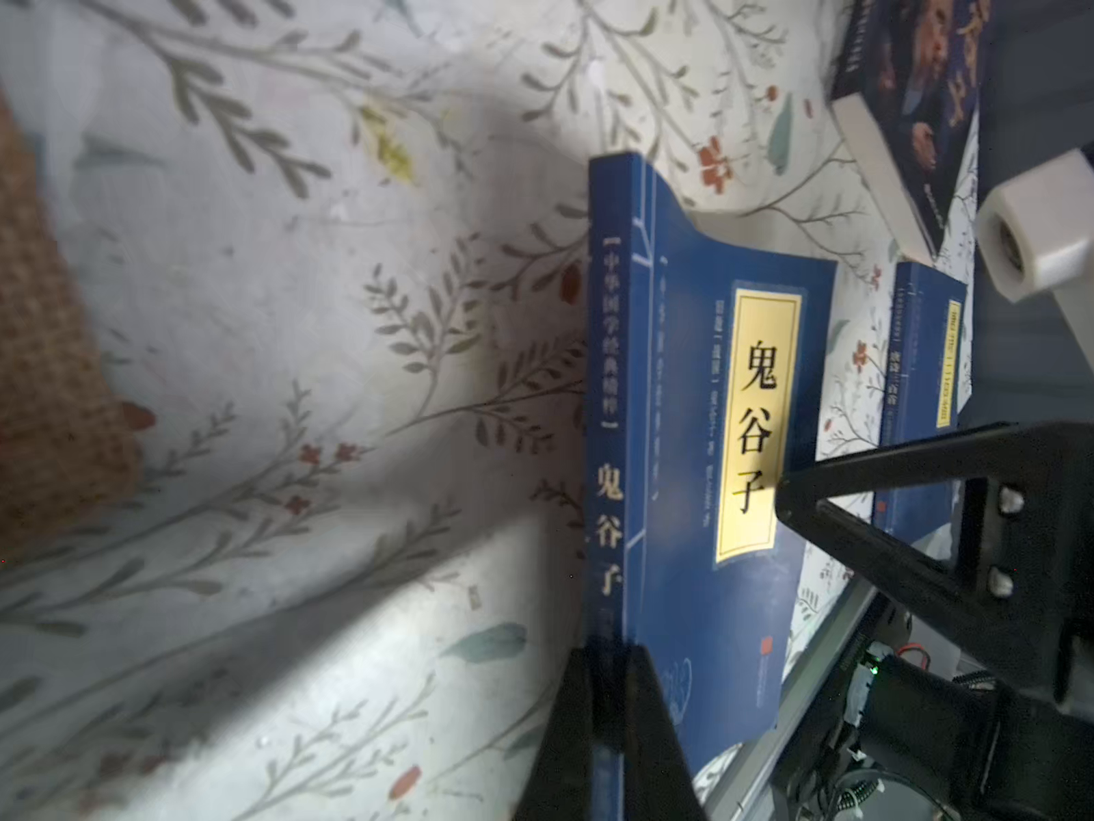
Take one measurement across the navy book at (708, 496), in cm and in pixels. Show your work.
Actual size ≈ 15.5 cm
Opposite edges: (704, 764), (712, 239)
Size in pixels = √((712 - 704)² + (764 - 239)²) = 525 px
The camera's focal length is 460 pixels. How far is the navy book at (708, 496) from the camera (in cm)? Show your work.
Distance from the camera = focal length × actual size / size in pixels = 460 × 15.5 / 525 = 13.6 cm
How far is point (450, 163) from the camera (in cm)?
10.7
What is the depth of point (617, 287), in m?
0.08
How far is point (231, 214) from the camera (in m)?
0.08
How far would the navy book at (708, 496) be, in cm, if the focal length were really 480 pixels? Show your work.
Distance from the camera = focal length × actual size / size in pixels = 480 × 15.5 / 525 = 14.2 cm
